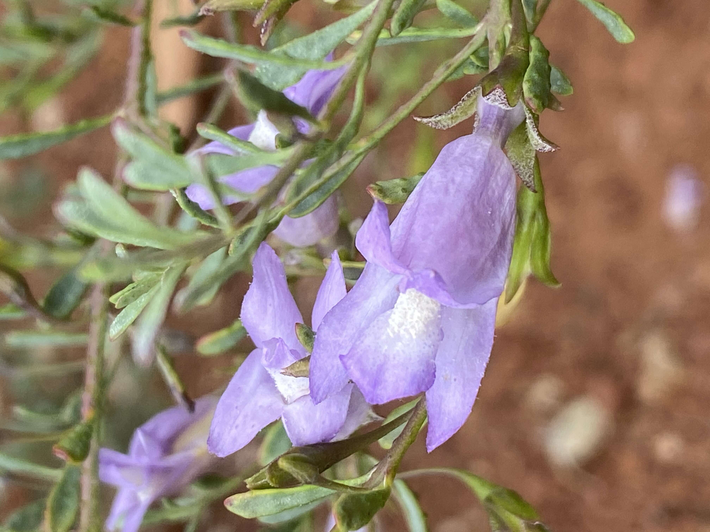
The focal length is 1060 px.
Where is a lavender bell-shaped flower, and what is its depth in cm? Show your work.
Pixel: (429, 285)
Edges: (378, 401), (500, 106)
Size in the image = √((500 − 378)² + (401 − 106)²) = 319 px
True size ≈ 2.3 cm
Distance = focal length × true size / size in the image = 1060 × 2.3 / 319 = 7.6 cm
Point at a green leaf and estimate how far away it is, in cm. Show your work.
Pixel: (248, 52)
Edges: (180, 37), (336, 67)
Size in the image = √((336 − 180)² + (67 − 37)²) = 159 px
True size ≈ 1.2 cm
Distance = focal length × true size / size in the image = 1060 × 1.2 / 159 = 8.0 cm
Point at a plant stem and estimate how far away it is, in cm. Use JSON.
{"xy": [399, 447], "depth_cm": 8.2}
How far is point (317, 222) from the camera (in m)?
0.10
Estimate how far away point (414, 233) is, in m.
0.07
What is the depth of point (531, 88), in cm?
7.8
